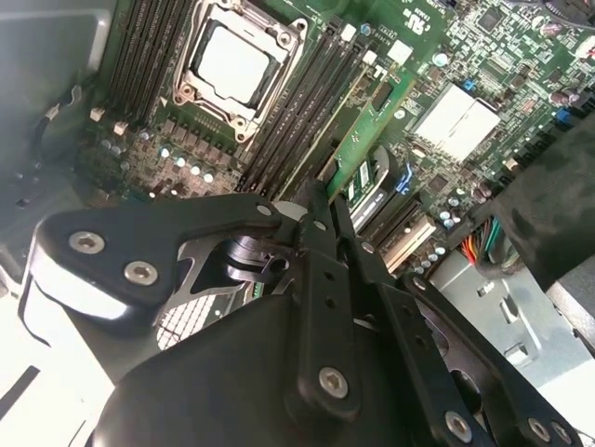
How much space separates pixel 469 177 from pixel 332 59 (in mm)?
141

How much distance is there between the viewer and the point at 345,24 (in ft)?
0.78

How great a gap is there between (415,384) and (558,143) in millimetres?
240

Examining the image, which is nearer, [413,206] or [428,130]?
[428,130]

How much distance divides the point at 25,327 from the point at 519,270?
274 millimetres

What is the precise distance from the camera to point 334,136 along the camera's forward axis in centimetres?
28.8

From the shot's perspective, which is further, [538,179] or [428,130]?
[428,130]

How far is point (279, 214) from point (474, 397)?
77 mm

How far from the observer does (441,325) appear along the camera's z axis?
11.0 cm

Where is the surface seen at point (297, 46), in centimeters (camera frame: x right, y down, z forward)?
(0.1, -12.0, 25.3)

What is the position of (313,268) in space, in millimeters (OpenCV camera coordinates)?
(5, 12, 95)

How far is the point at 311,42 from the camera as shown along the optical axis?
25.5 centimetres

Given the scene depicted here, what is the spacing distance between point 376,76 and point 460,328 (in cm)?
20.4

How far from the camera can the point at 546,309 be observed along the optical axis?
219 mm

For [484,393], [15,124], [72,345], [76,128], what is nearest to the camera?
[72,345]

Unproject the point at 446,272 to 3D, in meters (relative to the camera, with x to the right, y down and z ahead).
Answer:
(0.132, 0.045, 0.322)

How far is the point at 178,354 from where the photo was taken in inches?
2.60

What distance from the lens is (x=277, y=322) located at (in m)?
0.08

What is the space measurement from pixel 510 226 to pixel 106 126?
31.4 centimetres

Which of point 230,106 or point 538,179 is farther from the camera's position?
point 230,106

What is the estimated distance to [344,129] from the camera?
28.5 centimetres

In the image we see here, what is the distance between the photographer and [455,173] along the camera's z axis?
292mm

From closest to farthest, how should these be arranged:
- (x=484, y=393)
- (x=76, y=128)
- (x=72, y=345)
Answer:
1. (x=72, y=345)
2. (x=484, y=393)
3. (x=76, y=128)
